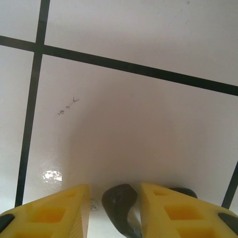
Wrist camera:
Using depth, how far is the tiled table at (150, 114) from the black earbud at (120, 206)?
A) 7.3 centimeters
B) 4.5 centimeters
B) 4.5 centimeters
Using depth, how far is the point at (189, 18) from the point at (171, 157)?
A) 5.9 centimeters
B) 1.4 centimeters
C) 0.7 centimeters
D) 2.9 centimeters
A) 5.9 centimeters
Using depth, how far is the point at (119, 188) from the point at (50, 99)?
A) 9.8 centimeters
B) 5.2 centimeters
B) 5.2 centimeters
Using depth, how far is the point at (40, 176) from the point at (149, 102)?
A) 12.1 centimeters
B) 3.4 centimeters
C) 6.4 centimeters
C) 6.4 centimeters
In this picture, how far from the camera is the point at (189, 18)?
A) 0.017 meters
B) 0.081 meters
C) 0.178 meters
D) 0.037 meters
B) 0.081 meters
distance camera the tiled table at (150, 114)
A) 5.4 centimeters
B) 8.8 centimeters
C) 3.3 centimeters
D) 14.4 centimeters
B) 8.8 centimeters
